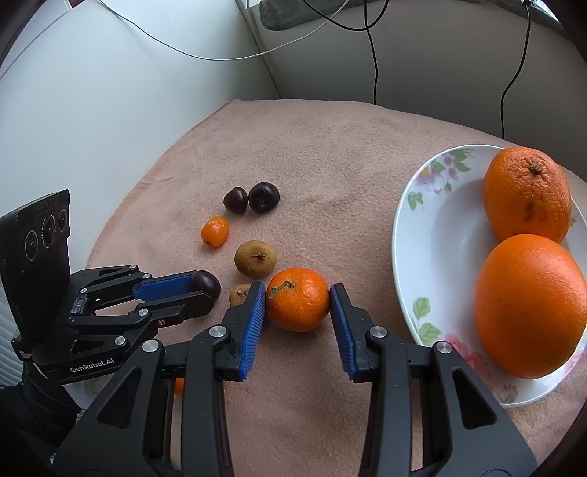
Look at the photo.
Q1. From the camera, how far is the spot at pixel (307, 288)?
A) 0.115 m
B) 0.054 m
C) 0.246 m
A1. A

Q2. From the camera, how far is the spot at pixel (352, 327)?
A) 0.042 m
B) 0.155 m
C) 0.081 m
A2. C

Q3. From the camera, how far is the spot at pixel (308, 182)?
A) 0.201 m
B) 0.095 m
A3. A

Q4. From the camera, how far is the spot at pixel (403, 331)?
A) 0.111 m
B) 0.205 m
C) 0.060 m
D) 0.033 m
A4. A

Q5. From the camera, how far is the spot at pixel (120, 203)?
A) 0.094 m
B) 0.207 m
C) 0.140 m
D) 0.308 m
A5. D

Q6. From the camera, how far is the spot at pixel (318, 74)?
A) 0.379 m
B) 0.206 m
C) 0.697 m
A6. A

